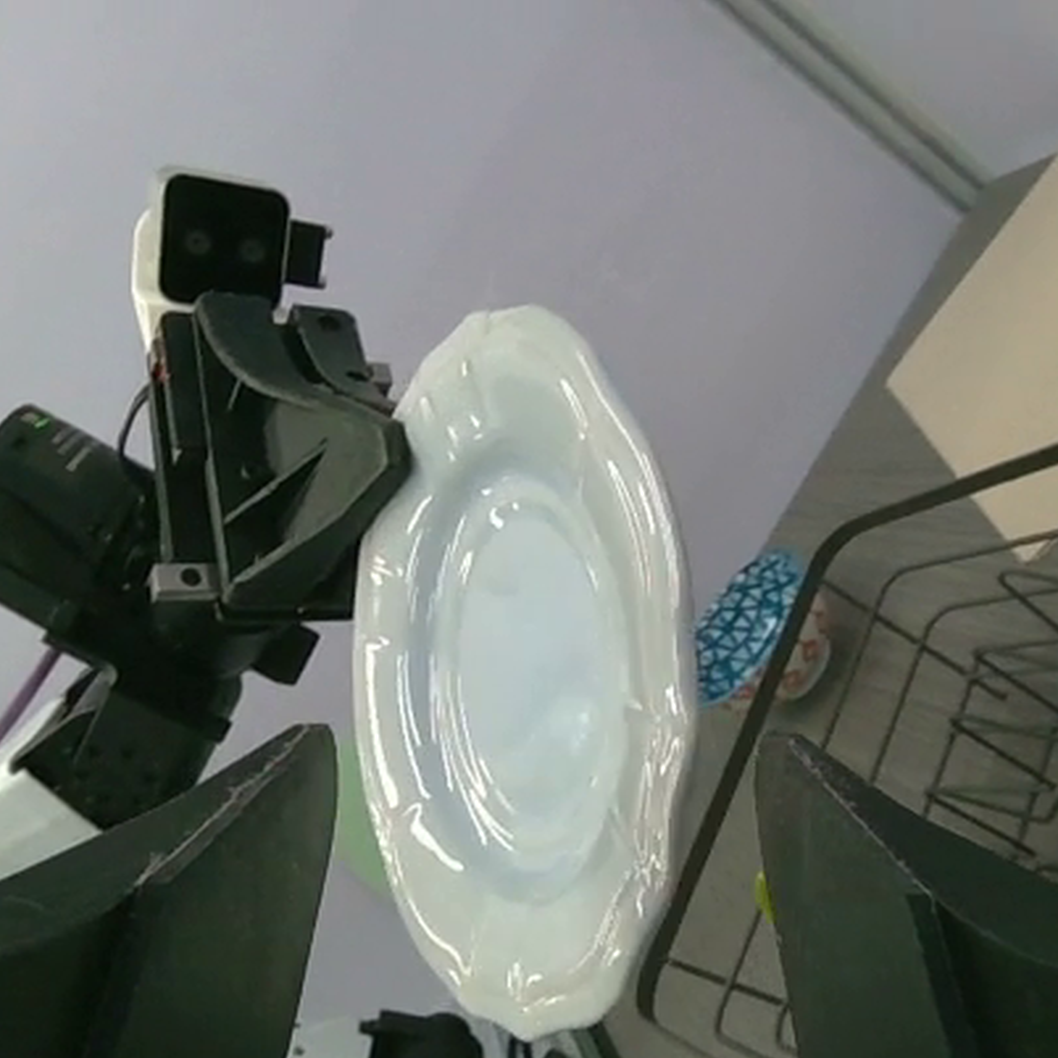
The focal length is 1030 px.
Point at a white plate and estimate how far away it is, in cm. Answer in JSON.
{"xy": [517, 682], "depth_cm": 21.5}
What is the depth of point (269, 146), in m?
0.752
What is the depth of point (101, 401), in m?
0.755
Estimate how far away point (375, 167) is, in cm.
76.9
